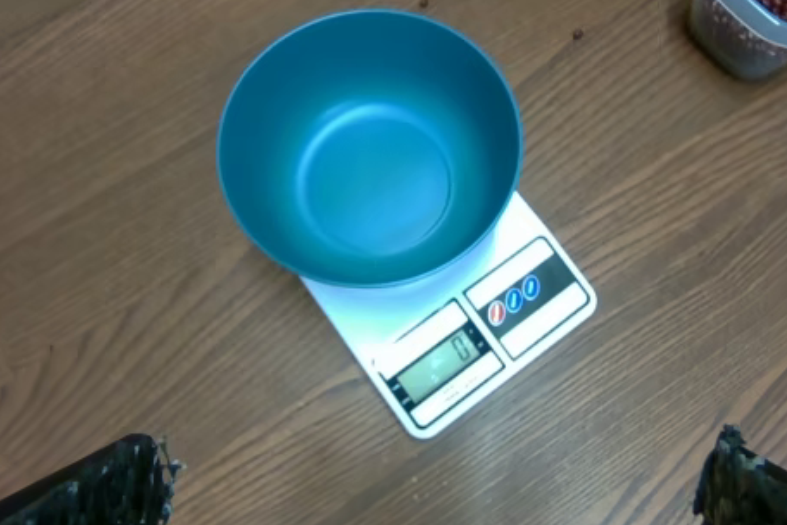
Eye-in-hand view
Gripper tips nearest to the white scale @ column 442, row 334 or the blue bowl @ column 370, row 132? Nearer: the white scale
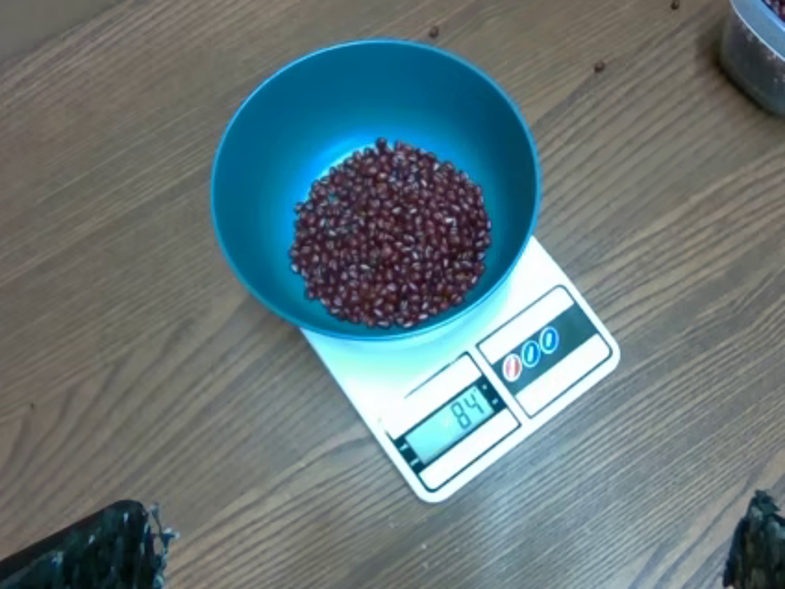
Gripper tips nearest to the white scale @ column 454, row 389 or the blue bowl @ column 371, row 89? Nearer: the white scale
